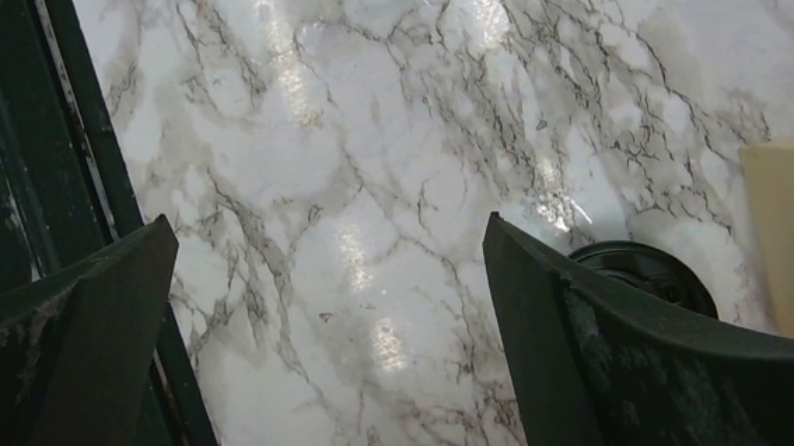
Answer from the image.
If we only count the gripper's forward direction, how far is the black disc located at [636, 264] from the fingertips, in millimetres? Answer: 66 mm.
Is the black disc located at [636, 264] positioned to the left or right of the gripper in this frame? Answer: Right.
